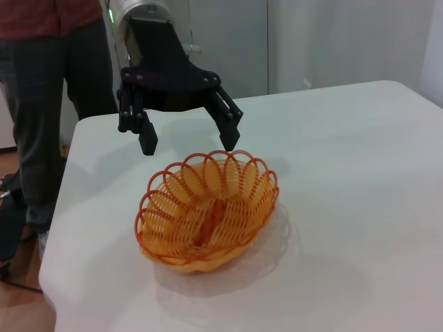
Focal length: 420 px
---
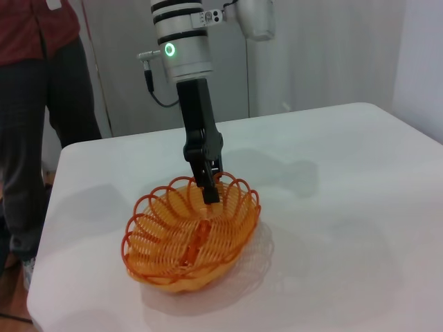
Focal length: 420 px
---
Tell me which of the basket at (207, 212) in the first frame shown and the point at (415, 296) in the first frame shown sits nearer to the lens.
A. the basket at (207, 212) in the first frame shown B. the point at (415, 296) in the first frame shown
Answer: B
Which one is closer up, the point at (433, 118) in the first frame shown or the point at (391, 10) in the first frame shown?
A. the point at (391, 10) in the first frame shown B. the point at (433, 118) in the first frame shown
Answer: B
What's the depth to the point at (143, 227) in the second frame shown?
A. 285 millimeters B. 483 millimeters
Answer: B
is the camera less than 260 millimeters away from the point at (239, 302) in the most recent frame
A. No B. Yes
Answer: A
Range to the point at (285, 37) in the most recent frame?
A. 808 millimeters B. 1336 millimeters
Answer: B
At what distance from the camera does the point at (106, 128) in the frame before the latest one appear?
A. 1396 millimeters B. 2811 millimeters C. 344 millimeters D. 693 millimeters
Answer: D
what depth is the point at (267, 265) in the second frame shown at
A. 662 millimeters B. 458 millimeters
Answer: B
